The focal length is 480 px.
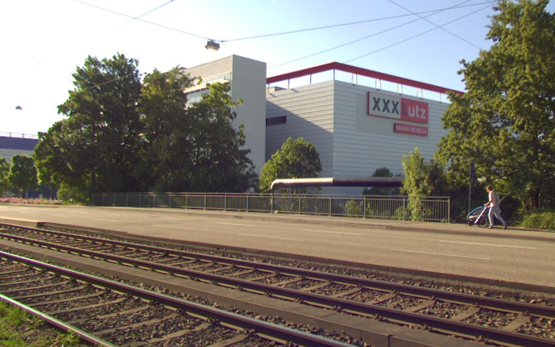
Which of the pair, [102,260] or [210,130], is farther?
[210,130]

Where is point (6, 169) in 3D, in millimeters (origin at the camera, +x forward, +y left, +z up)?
(78461, 42297, 501)

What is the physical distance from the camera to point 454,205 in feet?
75.2

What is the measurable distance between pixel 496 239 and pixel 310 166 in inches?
1638

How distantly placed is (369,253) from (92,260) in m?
6.89

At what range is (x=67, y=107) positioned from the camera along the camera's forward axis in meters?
51.1

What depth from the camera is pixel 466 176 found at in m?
22.8

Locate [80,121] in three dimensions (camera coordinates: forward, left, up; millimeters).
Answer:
(50149, 19788, 5100)

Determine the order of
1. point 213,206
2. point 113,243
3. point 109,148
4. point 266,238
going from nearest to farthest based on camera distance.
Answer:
1. point 113,243
2. point 266,238
3. point 213,206
4. point 109,148

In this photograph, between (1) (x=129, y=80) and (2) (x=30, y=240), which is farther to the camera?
(1) (x=129, y=80)

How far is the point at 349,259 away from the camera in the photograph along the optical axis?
11.4m

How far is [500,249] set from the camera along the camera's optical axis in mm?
13890

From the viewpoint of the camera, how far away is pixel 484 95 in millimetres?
23588

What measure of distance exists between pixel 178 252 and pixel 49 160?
43437 millimetres

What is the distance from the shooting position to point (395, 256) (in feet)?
39.5

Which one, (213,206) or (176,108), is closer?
(213,206)

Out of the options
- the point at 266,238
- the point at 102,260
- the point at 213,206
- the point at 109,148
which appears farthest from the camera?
the point at 109,148

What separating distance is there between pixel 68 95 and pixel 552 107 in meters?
45.2

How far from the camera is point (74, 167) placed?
49127 millimetres

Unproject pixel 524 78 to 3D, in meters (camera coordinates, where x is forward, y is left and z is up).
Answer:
(22.40, -11.86, 4.44)

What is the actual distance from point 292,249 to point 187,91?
36.0 m

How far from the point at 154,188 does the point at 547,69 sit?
40.0 metres

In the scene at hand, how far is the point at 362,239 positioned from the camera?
17.3m
